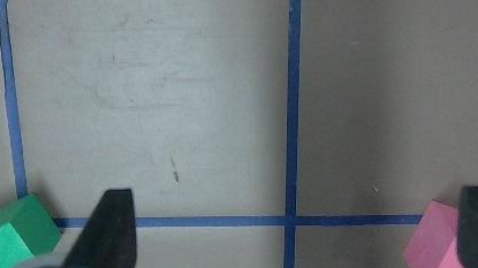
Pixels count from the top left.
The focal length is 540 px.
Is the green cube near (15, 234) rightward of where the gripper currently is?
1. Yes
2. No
2.
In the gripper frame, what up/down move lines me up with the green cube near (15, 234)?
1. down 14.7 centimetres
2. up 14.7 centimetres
1.
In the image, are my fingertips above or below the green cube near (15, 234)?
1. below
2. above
2.
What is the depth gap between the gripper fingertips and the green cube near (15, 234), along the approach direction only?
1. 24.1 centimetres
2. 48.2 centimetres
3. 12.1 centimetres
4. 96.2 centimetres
1.
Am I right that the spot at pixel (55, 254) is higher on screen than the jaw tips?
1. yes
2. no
2.
